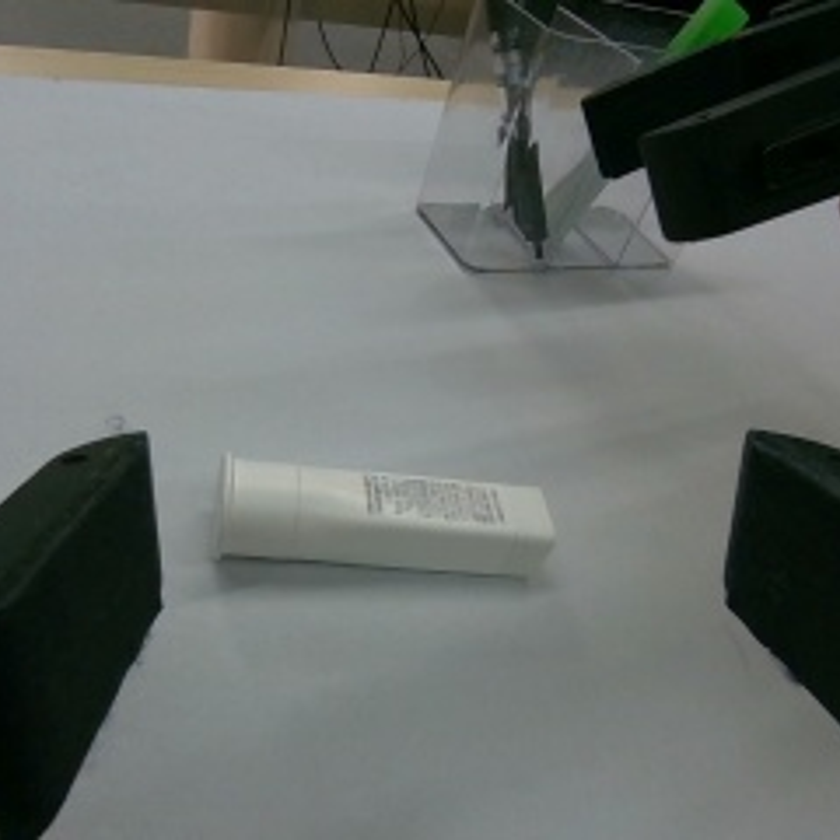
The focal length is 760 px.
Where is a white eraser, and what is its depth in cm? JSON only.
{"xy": [320, 516], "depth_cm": 18.5}
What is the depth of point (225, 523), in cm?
18.1
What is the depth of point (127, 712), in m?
0.16
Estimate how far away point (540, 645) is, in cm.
19.8
